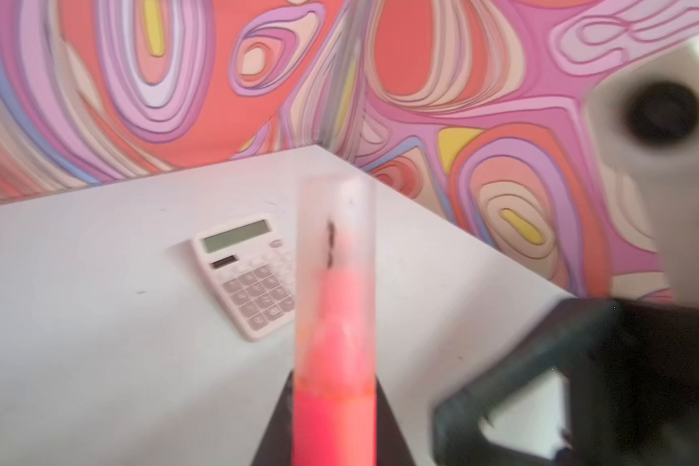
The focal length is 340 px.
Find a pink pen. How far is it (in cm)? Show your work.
Pixel: (334, 394)
Edges: (296, 341), (374, 341)
Size in the image = 374 − 296 = 78 px
Real size ≈ 1.4 cm
Distance from the camera = focal length × real size ÷ size in the image = 340 × 1.4 ÷ 78 = 6.1 cm
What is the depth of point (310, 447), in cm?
6.0
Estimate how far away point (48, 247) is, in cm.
39.3
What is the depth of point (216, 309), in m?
0.38
